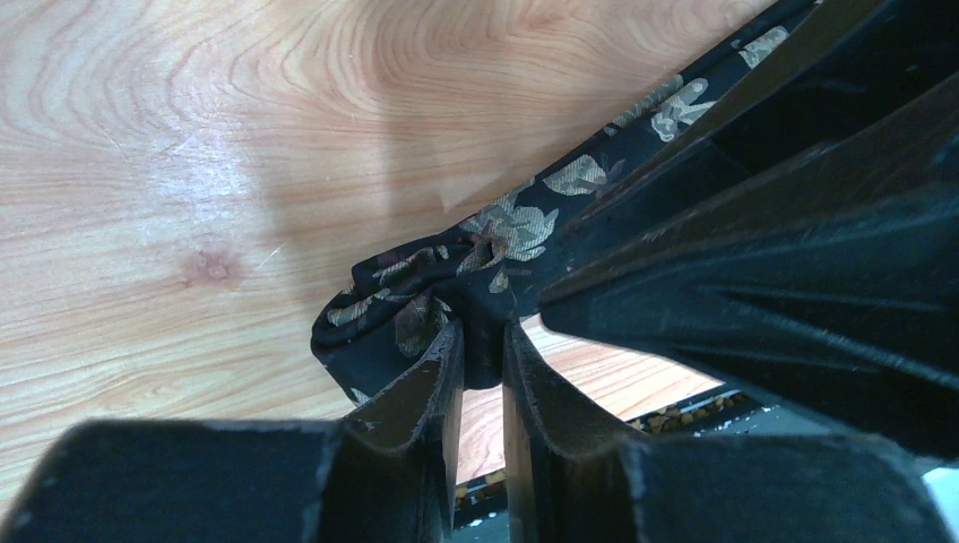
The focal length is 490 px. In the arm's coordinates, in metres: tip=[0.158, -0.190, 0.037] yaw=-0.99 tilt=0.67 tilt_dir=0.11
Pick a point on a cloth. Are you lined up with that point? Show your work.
Cloth: pixel (467, 274)
Going straight down, the gripper lands at: (454, 299)
Offset right in the picture ≈ -0.006 m (measured parallel to the ground, though from here the point appears right of the landing spot)
Offset up in the picture ≈ 0.020 m
Picture right, in the arm's axes = (cos(yaw), sin(yaw)) = (cos(-0.99), sin(-0.99)) = (0.549, -0.836)
Picture up, in the arm's axes = (-sin(yaw), cos(yaw)) = (0.836, 0.549)
Move = offset right * picture right + offset up * picture up = -0.006 * (0.549, -0.836) + 0.020 * (0.836, 0.549) = (0.013, 0.016) m
New position = tip + move = (0.158, -0.190) + (0.013, 0.016) = (0.171, -0.174) m
Distance to move = sqrt(0.013^2 + 0.016^2) = 0.021 m
Lined up (within 0.02 m)? 0.021 >= 0.02, so no
